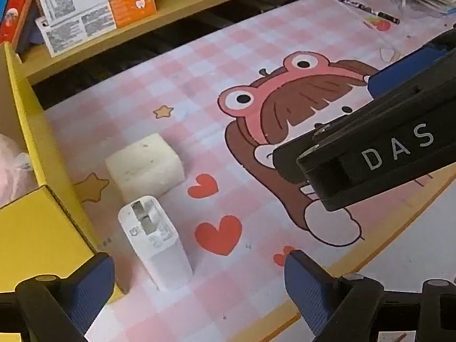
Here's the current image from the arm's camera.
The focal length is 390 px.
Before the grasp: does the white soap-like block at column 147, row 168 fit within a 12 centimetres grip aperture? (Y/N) Y
